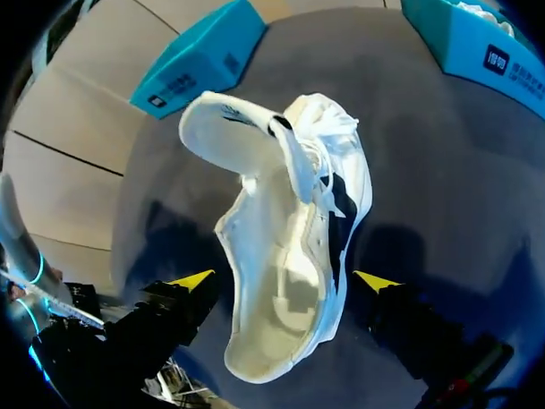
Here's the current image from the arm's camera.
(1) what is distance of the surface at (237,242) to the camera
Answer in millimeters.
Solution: Roughly 121 mm from the viewpoint.
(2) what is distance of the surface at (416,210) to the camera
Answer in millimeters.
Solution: Roughly 160 mm from the viewpoint.
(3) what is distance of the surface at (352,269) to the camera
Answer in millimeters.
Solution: Roughly 182 mm from the viewpoint.
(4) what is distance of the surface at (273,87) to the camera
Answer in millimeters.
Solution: Roughly 294 mm from the viewpoint.
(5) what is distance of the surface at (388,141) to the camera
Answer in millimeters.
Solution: Roughly 188 mm from the viewpoint.
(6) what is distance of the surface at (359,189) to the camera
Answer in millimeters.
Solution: Roughly 158 mm from the viewpoint.
